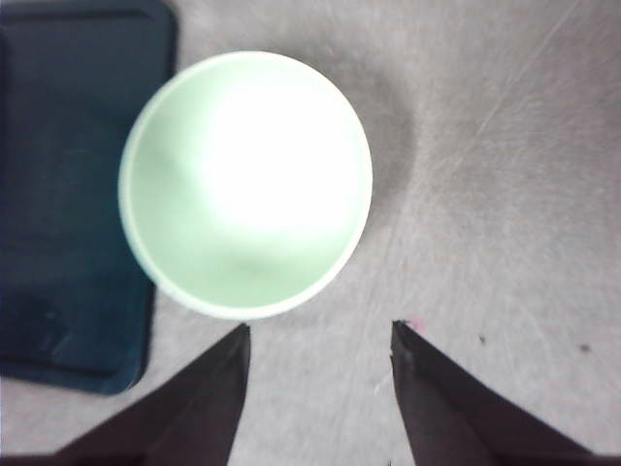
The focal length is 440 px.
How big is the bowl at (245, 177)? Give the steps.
Actual span ≈ 14.0 cm
Edges: (245, 51), (245, 318)
Apparent span = 318 − 51 = 267 px
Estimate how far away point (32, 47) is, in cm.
31.7
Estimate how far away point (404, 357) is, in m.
0.104
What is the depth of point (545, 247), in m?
0.248
